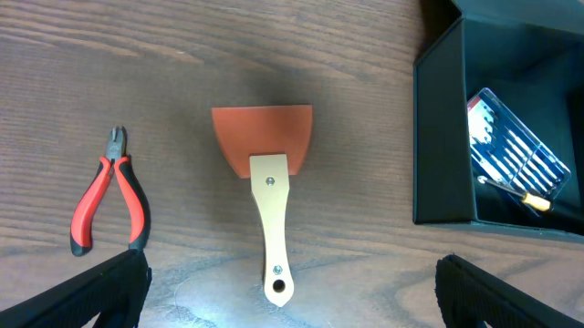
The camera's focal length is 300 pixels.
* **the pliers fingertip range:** 8.8 inches
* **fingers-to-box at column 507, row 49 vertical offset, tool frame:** 1.9 inches up
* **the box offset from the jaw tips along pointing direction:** 9.5 inches
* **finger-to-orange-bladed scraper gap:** 7.7 inches
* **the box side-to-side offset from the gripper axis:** 8.3 inches to the right
